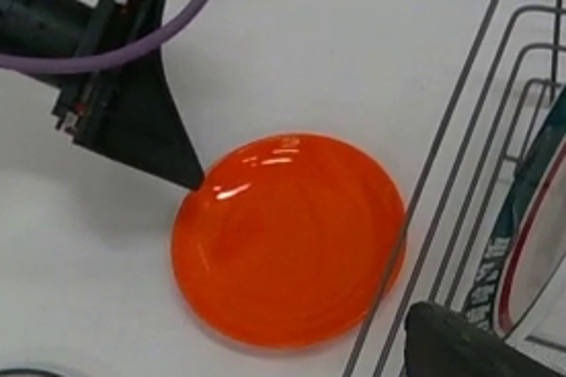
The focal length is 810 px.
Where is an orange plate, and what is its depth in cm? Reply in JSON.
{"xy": [284, 238], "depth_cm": 52.5}
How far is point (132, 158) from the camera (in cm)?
48.7
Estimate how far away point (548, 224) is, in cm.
43.9
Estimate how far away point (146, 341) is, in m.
0.521
